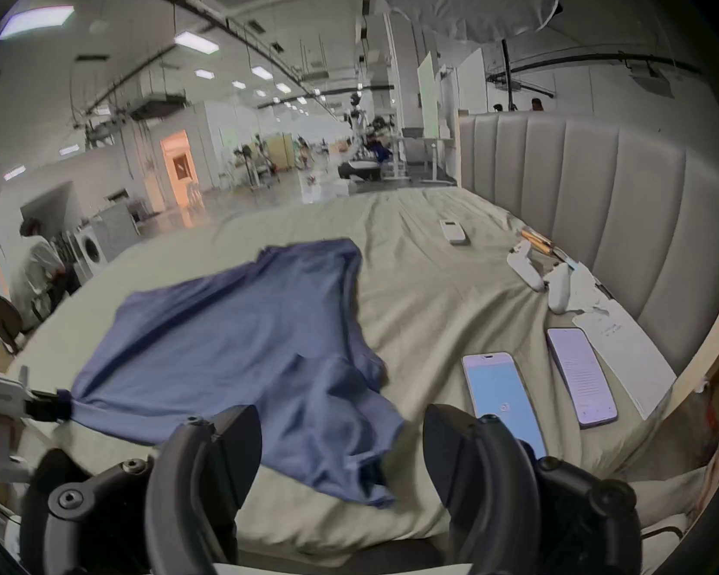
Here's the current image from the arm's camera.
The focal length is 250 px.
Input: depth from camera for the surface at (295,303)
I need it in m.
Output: 0.404 metres.
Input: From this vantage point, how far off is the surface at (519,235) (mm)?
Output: 548 millimetres.
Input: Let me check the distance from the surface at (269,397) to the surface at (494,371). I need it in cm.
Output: 26.3 centimetres.
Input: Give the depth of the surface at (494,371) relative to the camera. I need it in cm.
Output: 25.2 centimetres.
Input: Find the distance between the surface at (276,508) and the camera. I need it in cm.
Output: 15.1 centimetres.
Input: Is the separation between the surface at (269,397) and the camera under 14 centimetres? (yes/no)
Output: No.
